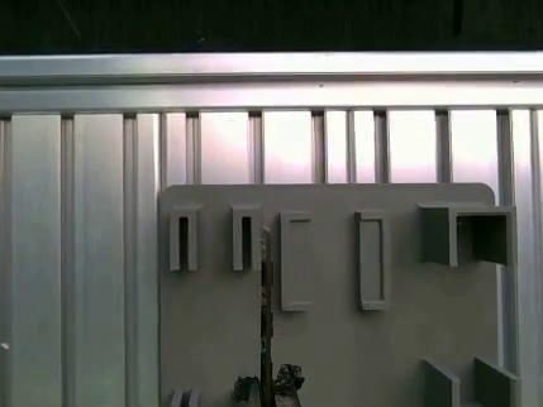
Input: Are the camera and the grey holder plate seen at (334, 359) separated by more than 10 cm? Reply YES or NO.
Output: YES
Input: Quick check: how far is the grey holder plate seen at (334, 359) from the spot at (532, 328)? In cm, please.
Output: 12.7 cm
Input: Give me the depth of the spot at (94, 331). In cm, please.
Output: 30.5 cm
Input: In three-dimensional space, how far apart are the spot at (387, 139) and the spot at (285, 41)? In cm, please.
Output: 83.5 cm
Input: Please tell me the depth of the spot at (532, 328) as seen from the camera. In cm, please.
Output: 32.9 cm
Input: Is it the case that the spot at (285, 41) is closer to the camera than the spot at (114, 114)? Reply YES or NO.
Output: NO
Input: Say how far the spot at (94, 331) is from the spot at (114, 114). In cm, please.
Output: 13.6 cm
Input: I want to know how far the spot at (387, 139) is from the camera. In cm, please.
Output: 32.3 cm
